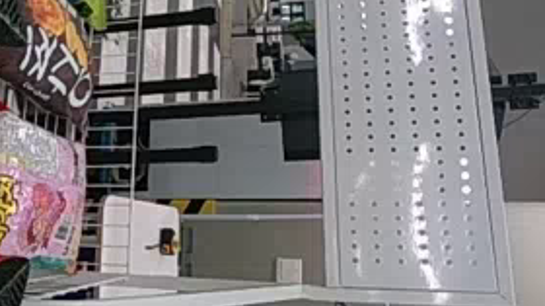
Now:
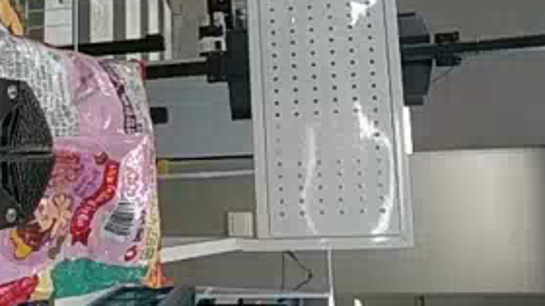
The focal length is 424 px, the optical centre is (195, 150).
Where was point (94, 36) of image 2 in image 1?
[146, 75]
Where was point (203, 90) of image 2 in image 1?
[255, 129]
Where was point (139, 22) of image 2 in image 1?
[190, 62]
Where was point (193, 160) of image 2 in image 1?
[241, 202]
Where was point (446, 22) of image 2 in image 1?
[513, 66]
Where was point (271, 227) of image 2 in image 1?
[342, 274]
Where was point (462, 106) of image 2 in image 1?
[534, 154]
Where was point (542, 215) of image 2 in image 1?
out of view
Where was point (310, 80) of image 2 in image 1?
[386, 114]
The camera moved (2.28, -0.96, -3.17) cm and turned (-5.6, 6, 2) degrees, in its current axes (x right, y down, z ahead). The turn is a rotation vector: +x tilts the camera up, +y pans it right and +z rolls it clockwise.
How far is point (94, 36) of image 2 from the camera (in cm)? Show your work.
In image 1: (146, 75)
Lens distortion: small
Without the rotation = (146, 75) rotated by (5.6, -6, -2) degrees = (95, 32)
Parallax in y = 32 − 36 = -4 px, too small to triangulate
Estimated depth ≈ 337.4 cm
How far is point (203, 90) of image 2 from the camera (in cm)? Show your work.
In image 1: (255, 129)
Lens distortion: small
Without the rotation = (255, 129) rotated by (5.6, -6, -2) degrees = (209, 86)
Parallax in x = 209 − 203 = 6 px, too small to triangulate
Estimated depth ≈ 224.5 cm
